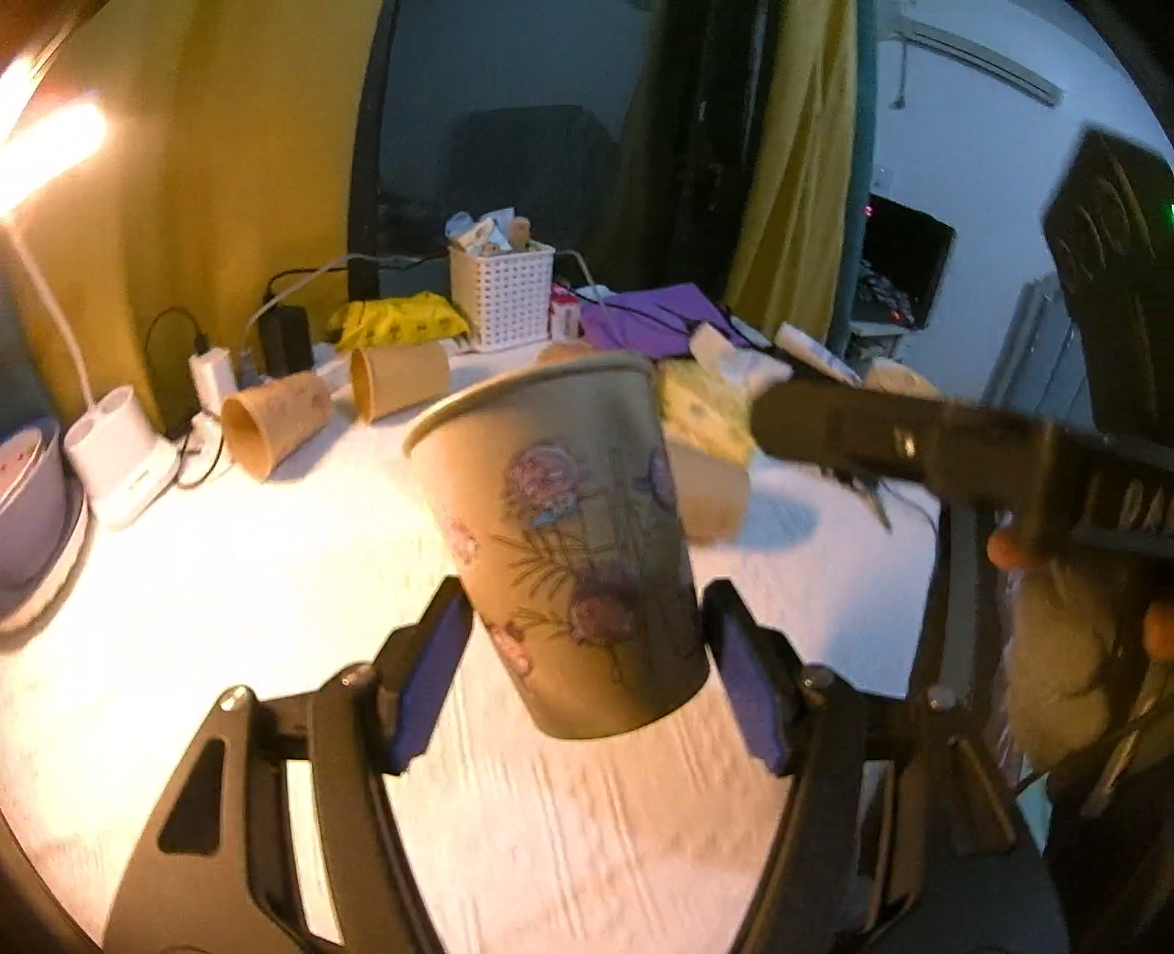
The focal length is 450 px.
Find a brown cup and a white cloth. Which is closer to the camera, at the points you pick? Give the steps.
Brown cup: pixel (544, 468), depth: about 8.9 cm
White cloth: pixel (633, 842), depth: about 14.7 cm
Comparison: 8.9 < 14.7
Closer: brown cup
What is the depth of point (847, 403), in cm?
8.4
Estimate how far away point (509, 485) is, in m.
0.090
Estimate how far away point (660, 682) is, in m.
0.095
